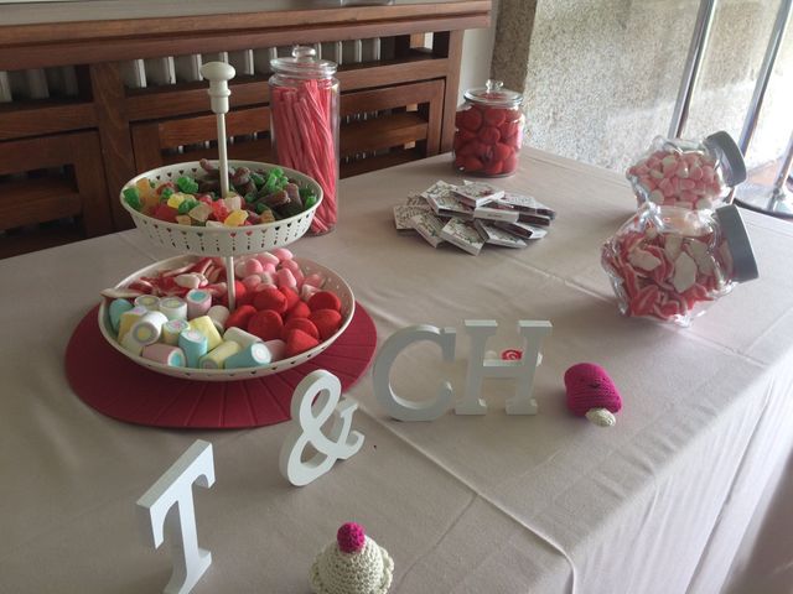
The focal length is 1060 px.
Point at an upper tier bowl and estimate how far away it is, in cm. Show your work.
Position in the image: (226, 233)
Edge pixels: (127, 210), (312, 218)
Size in pixels = sqrt((312 - 127)**2 + (218 - 210)**2) = 185 px
Physical size ~ 21.3 cm
Depth = focal length * physical size / size in pixels = 1060 * 21.3 / 185 = 122.0 cm
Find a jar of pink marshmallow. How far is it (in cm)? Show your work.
Position in the image: (677, 261)
Edge pixels: (608, 276), (750, 244)
Size in pixels = sqrt((750 - 608)**2 + (276 - 244)**2) = 146 px
Physical size ~ 19.0 cm
Depth = focal length * physical size / size in pixels = 1060 * 19.0 / 146 = 137.9 cm
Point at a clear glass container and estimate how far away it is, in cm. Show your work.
Position in the image: (306, 125)
Edge pixels: (296, 46), (326, 232)
Size in pixels = sqrt((326 - 296)**2 + (232 - 46)**2) = 188 px
Physical size ~ 28.3 cm
Depth = focal length * physical size / size in pixels = 1060 * 28.3 / 188 = 159.6 cm
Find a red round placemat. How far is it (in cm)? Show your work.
Position in the image: (202, 397)
Edge pixels: (73, 387), (361, 375)
Size in pixels = sqrt((361 - 73)**2 + (387 - 375)**2) = 288 px
Physical size ~ 33.6 cm
Depth = focal length * physical size / size in pixels = 1060 * 33.6 / 288 = 123.7 cm
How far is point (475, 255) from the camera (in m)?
1.616
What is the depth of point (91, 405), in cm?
121.4
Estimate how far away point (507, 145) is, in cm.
191.6
